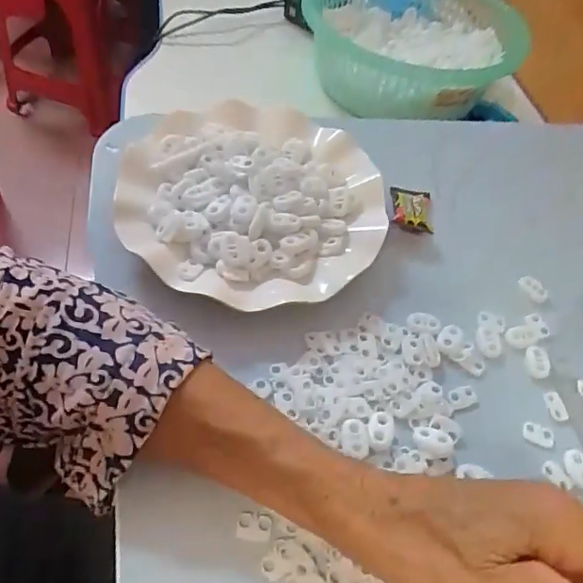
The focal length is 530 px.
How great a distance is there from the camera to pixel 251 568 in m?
0.26

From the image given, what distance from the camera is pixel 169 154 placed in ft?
1.24

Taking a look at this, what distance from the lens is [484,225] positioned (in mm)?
423

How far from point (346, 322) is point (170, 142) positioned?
18.1 centimetres

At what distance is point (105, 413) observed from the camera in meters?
0.25

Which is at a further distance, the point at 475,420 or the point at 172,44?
the point at 172,44

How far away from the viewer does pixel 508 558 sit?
19.8 cm

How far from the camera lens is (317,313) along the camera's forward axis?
332 mm

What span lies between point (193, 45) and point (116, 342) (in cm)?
53.3

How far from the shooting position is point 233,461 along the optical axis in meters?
0.24

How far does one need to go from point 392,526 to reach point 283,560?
7.9 centimetres

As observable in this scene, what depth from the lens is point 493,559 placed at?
19.7 cm

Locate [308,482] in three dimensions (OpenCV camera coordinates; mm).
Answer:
(7, 80, 228)

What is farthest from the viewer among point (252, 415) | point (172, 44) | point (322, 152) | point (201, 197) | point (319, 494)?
point (172, 44)

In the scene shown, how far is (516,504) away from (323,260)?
0.631 ft

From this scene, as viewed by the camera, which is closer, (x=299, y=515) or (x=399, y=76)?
(x=299, y=515)

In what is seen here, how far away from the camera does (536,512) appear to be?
20.8 centimetres

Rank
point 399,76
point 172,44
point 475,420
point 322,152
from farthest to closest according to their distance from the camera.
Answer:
point 172,44 → point 399,76 → point 322,152 → point 475,420

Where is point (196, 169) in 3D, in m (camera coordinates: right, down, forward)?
(-0.069, -0.088, 0.380)

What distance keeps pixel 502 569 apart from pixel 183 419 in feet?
0.47

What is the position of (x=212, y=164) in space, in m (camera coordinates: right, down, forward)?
(-0.058, -0.093, 0.385)

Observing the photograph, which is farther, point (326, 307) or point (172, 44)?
point (172, 44)

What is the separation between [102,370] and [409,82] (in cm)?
41.0
